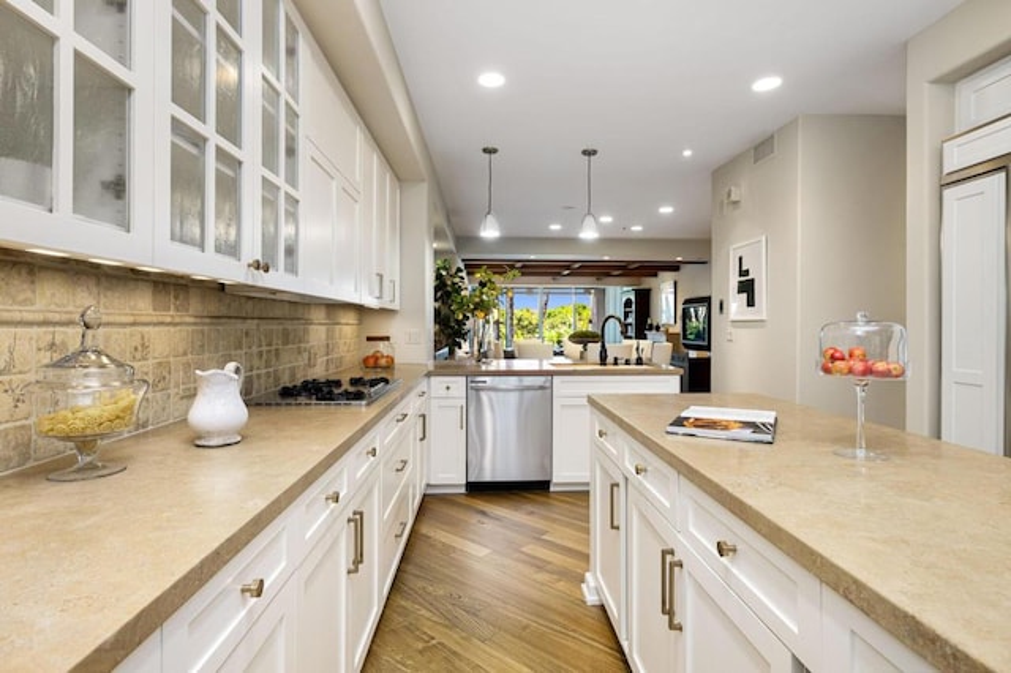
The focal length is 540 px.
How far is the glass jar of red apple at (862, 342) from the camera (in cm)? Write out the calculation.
Edge pixels: (818, 346), (906, 346)
Real span: about 21.1 cm
Span in the image = 906 - 818 = 88 px
Depth = focal length * real span / span in the image = 540 * 21.1 / 88 = 129.5 cm
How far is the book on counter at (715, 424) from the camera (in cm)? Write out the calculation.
Edge pixels: (668, 423), (776, 432)
Real span: about 30.0 cm
Span in the image = sqrt((776 - 668)^2 + (432 - 423)^2) = 108 px
Depth = focal length * real span / span in the image = 540 * 30.0 / 108 = 150.0 cm
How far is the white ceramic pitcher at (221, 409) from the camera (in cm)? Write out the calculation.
Edge pixels: (228, 362), (228, 445)
Real span: about 19.9 cm
Span in the image = 445 - 362 = 83 px
Depth = focal length * real span / span in the image = 540 * 19.9 / 83 = 129.5 cm
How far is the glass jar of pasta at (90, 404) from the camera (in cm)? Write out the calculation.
Edge pixels: (96, 308), (48, 478)
Real span: about 32.8 cm
Span in the image = sqrt((96 - 48)^2 + (478 - 308)^2) = 177 px
Depth = focal length * real span / span in the image = 540 * 32.8 / 177 = 100.1 cm
